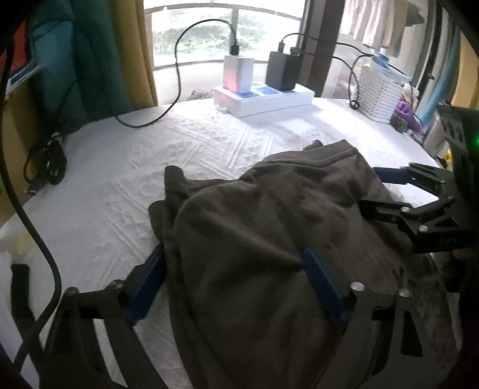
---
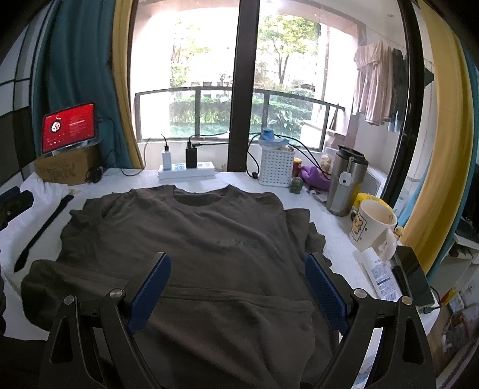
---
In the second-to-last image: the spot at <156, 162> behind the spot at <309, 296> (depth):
3 in
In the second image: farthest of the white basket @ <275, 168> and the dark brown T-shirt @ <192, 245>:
the white basket
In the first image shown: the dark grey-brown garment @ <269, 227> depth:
4 in
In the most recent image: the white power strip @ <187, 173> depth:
23 in
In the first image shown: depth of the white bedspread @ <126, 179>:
6 in
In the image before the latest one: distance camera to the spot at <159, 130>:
8 in
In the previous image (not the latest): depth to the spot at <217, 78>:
57 in
